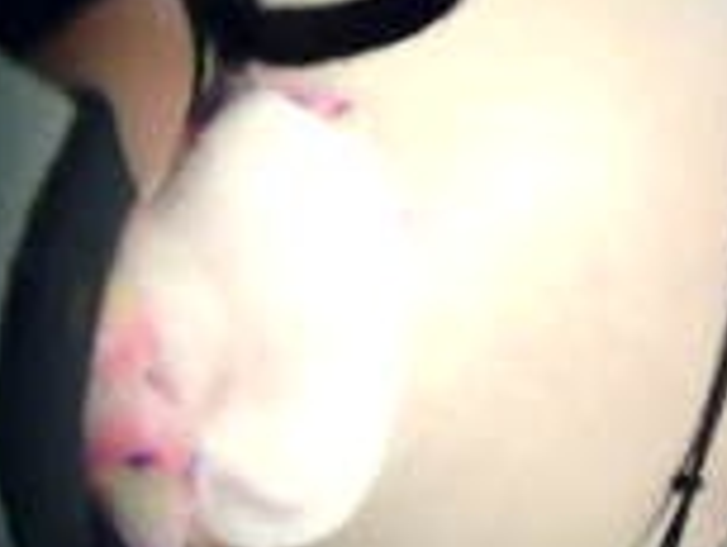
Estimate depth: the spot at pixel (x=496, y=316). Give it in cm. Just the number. 9.7
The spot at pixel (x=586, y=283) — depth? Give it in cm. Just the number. 9.8
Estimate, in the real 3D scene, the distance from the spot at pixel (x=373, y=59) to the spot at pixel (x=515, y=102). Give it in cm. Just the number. 3.6
